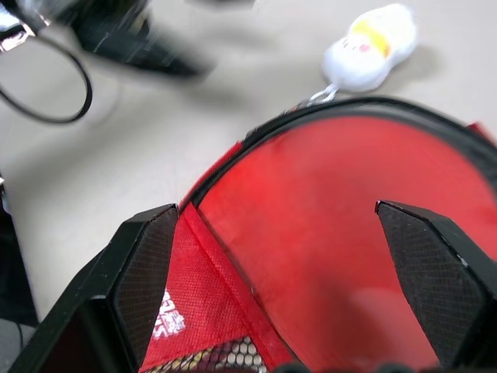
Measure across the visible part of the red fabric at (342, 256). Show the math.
Actual size ≈ 14.4 cm
Endpoints: (263, 308), (476, 170)
Size in pixels = √((476 − 263)² + (308 − 170)²) = 254 px
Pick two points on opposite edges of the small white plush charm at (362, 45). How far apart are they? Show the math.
Actual size ≈ 4.3 cm
Endpoints: (348, 31), (389, 71)
Size in pixels = √((389 − 348)² + (71 − 31)²) = 57 px
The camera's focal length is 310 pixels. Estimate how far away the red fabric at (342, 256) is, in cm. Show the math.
Distance = focal length × actual size ÷ size in pixels = 310 × 14.4 ÷ 254 = 17.6 cm
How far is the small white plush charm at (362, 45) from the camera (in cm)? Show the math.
Distance = focal length × actual size ÷ size in pixels = 310 × 4.3 ÷ 57 = 23.4 cm
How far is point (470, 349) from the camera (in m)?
0.062
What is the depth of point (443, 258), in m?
0.070
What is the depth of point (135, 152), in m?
0.258
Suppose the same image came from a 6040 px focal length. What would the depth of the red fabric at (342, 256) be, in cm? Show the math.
Distance = focal length × actual size ÷ size in pixels = 6040 × 14.4 ÷ 254 = 342.4 cm
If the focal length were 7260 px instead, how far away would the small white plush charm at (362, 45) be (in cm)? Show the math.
Distance = focal length × actual size ÷ size in pixels = 7260 × 4.3 ÷ 57 = 547.7 cm
